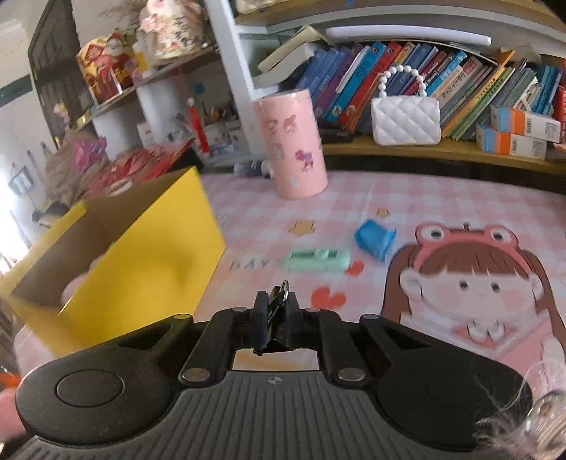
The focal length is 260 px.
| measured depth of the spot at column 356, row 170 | 471 millimetres |
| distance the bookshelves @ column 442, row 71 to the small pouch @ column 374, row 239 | 359 millimetres |
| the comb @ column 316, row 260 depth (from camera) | 269 millimetres |
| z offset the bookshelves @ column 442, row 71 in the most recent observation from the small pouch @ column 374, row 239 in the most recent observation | 64 millimetres |
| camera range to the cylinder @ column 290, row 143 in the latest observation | 365 millimetres |
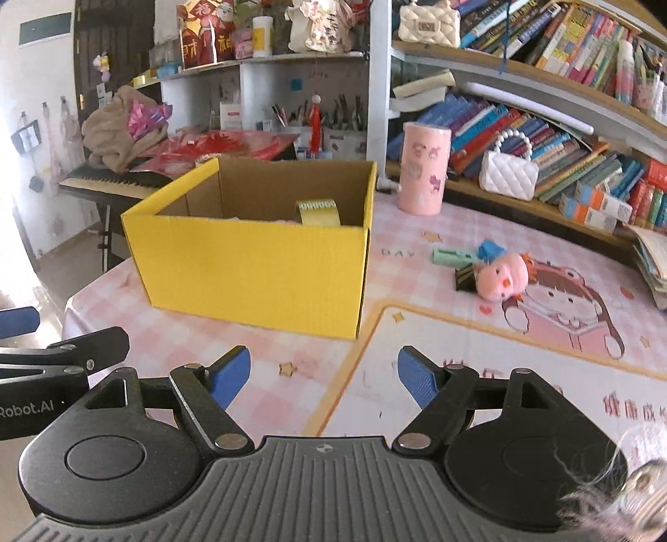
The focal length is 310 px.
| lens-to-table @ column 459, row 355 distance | 279 millimetres |
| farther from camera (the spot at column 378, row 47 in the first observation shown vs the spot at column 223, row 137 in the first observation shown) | the spot at column 223, row 137 in the first observation shown |
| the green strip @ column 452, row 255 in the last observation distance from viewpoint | 401 millimetres |
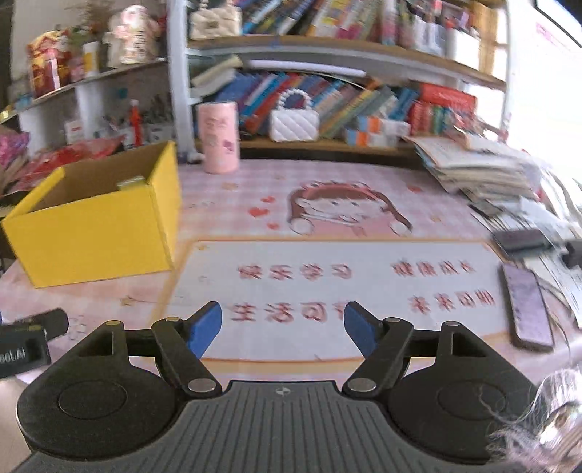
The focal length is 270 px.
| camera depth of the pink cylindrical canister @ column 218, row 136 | 555 millimetres |
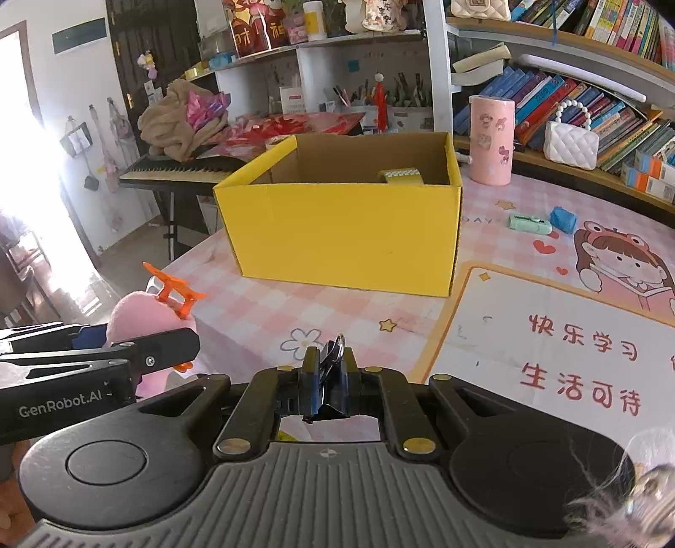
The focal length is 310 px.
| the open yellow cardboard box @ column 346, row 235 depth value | 291 millimetres |
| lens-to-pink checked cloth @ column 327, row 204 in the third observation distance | 483 millimetres |
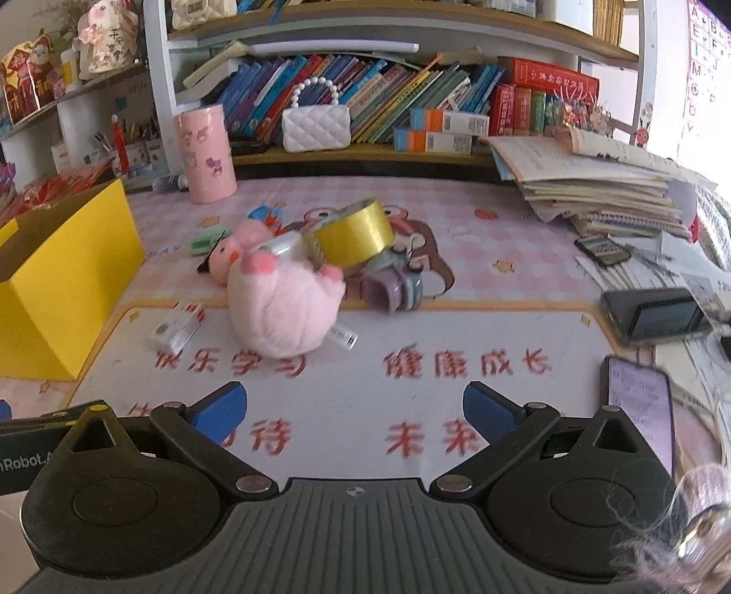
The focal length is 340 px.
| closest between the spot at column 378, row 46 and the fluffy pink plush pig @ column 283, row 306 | the fluffy pink plush pig @ column 283, row 306 |
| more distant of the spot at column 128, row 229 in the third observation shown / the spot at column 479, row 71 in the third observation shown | the spot at column 479, row 71 in the third observation shown |
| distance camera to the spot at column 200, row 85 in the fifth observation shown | 526 millimetres |
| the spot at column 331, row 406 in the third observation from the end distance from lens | 50 millimetres |
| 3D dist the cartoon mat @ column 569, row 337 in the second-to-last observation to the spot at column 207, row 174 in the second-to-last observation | 801 millimetres |
